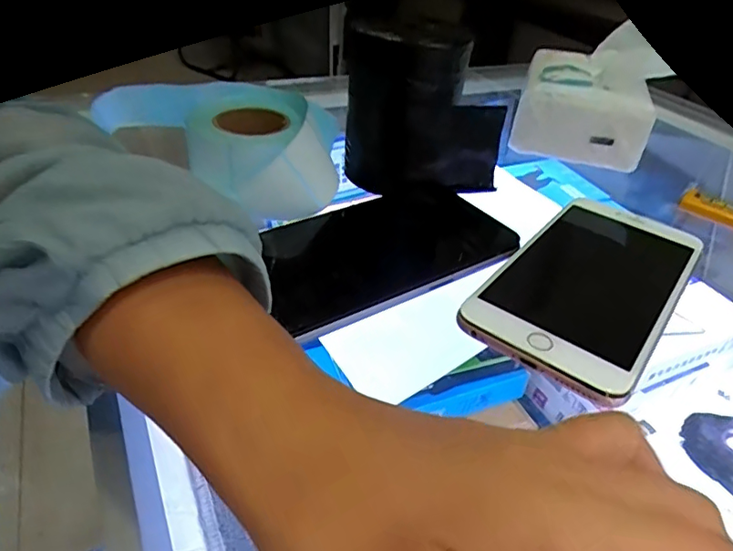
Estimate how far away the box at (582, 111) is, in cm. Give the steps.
Opposite edges: (520, 97), (654, 124)
Actual size ≈ 10.8 cm
Apparent size = sqrt((654 - 520)^2 + (124 - 97)^2) = 137 px
Focal length ≈ 540 px
Distance from the camera = focal length * actual size / apparent size = 540 * 10.8 / 137 = 42.6 cm
